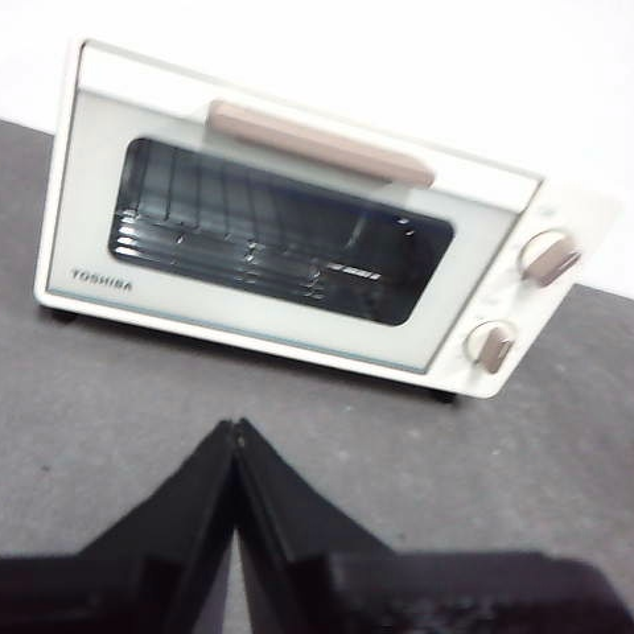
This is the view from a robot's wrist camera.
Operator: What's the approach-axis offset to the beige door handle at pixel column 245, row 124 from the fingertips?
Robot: About 24.3 centimeters, forward only.
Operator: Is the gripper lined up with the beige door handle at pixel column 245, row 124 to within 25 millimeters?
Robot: no
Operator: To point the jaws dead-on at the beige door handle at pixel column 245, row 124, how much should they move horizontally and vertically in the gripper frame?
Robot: Go 0.5 centimeters right and 5.5 centimeters up.
